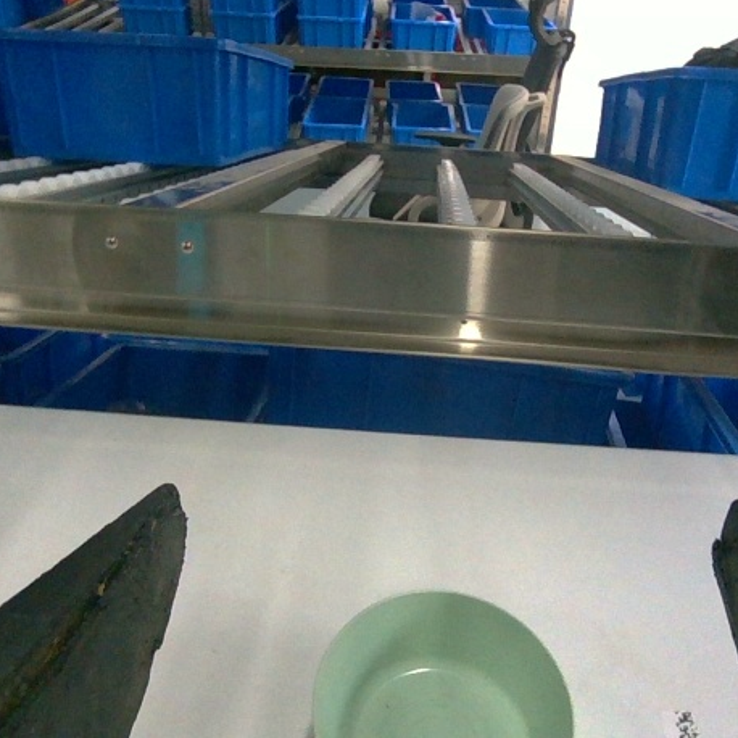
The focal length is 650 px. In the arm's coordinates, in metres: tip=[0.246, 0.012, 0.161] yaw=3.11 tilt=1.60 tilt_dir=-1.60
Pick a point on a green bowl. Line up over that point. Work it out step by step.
Green bowl: pixel (442, 674)
Spot straight below the gripper: below the picture
Offset right in the picture ≈ 0.021 m
Offset up in the picture ≈ 0.147 m
Picture right, in the arm's axes = (cos(yaw), sin(yaw)) = (cos(3.11), sin(3.11)) = (-1.000, 0.032)
Picture up, in the arm's axes = (-sin(yaw), cos(yaw)) = (-0.032, -1.000)
Move = offset right * picture right + offset up * picture up = 0.021 * (-1.000, 0.032) + 0.147 * (-0.032, -1.000) = (-0.026, -0.146) m
Target = tip + move = (0.246, 0.012) + (-0.026, -0.146) = (0.220, -0.134) m
Length of the move = sqrt((-0.026)^2 + (-0.146)^2) = 0.148 m
Lined up before moving (within 0.02 m)? 0.148 >= 0.02, so no
